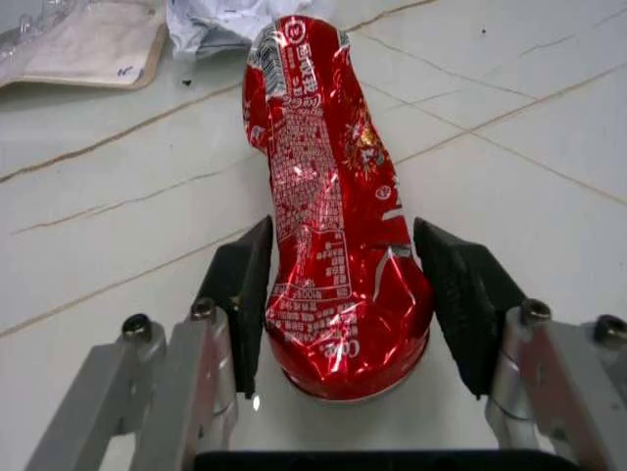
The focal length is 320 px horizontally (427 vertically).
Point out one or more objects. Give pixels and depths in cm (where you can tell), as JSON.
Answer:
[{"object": "white tissue", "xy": [216, 19], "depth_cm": 21.5}, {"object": "red wrapper", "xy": [328, 196], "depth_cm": 11.7}, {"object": "clear plastic wrapper", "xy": [88, 44]}]

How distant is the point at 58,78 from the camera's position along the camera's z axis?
24.1cm

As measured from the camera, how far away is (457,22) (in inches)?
9.25

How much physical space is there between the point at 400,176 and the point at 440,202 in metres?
0.023

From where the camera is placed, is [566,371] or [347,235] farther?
[347,235]

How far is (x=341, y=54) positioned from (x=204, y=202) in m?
0.089

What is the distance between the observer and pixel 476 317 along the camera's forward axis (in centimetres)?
9.0

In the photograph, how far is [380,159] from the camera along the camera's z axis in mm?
122

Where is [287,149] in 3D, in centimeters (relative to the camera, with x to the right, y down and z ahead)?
(-0.8, -2.5, 12.5)

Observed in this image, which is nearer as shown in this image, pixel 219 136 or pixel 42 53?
pixel 219 136

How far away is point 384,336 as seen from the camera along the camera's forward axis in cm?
9.8

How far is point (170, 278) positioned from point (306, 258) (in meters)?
0.073

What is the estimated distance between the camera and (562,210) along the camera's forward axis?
0.472 feet

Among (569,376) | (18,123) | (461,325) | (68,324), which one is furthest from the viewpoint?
(18,123)

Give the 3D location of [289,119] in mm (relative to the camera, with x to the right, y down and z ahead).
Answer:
(-8, -35, 129)

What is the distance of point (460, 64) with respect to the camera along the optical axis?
0.208 metres

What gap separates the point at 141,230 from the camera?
0.161m

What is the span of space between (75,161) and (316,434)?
189 mm
